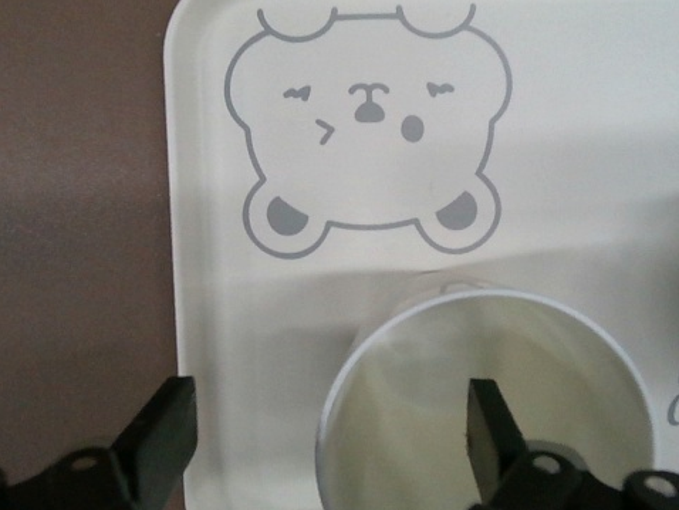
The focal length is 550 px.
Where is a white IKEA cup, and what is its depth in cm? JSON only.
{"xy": [394, 470], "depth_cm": 16.5}
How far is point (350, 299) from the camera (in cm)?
20.4
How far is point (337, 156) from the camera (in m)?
0.201
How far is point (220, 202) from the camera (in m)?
0.201
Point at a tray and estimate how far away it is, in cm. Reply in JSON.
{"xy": [580, 129], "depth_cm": 20.1}
